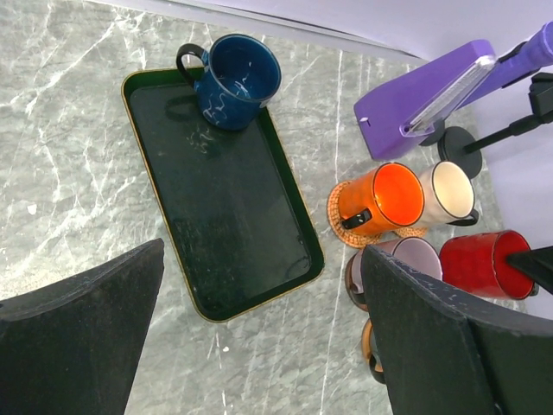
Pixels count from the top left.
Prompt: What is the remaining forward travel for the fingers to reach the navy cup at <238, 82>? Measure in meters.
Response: 0.344m.

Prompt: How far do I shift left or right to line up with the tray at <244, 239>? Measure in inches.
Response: Left 1.4in.

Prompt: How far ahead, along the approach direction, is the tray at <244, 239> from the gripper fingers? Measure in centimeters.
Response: 16.4cm.

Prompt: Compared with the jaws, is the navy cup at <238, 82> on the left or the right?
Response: Left.

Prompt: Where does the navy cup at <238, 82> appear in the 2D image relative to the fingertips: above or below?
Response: Above.

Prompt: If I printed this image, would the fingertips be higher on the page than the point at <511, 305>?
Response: Yes.

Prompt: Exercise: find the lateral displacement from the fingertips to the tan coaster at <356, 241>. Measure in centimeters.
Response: Right 12.3cm.

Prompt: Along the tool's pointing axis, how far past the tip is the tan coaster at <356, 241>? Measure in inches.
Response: 8.0in.

